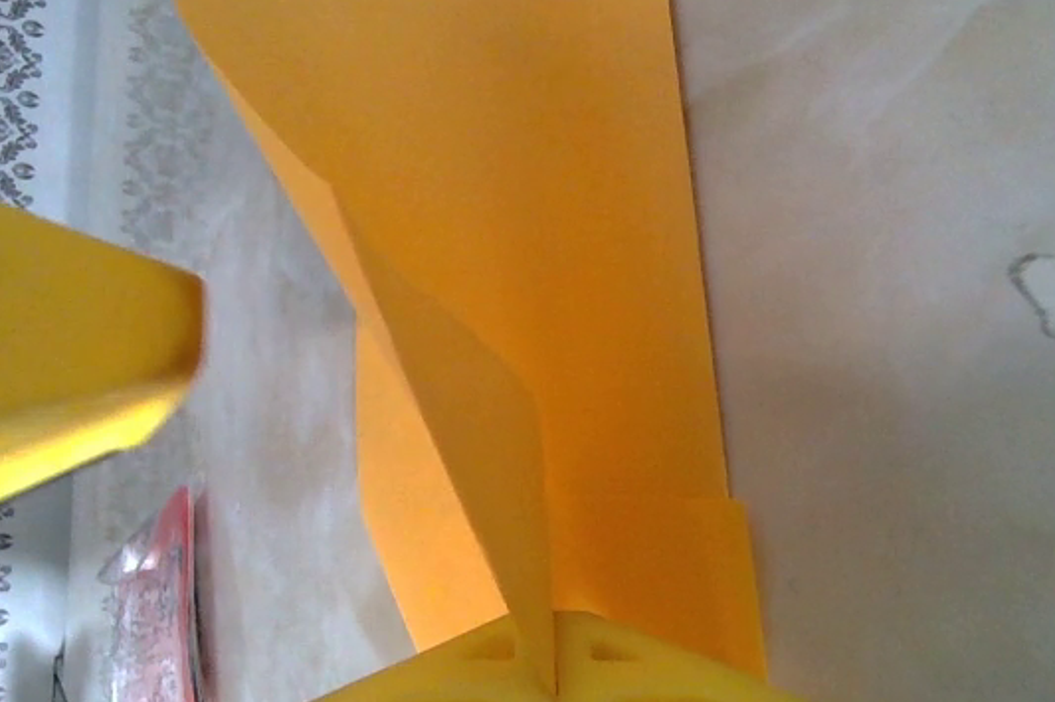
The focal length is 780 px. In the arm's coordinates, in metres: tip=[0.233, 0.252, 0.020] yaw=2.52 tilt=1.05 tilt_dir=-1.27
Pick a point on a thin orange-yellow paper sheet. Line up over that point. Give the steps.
Thin orange-yellow paper sheet: at (464, 111)
Going straight down, the gripper lands at: (625, 637)
Gap right in the image ≈ -0.024 m
Gap up in the image ≈ 0.076 m
Image right, in the arm's axes = (cos(yaw), sin(yaw)) = (cos(2.52), sin(2.52)) = (-0.813, 0.582)
Image up, in the arm's axes = (-sin(yaw), cos(yaw)) = (-0.582, -0.813)
Move = gap right × image right + gap up × image up = -0.024 × (-0.813, 0.582) + 0.076 × (-0.582, -0.813) = (-0.025, -0.076) m
Goal = tip + move = (0.233, 0.252) + (-0.025, -0.076) = (0.208, 0.176) m
Length of the move = √((-0.025)² + (-0.076)²) = 0.080 m
Already lined up (within 0.02 m)? 0.080 ≥ 0.02, so no
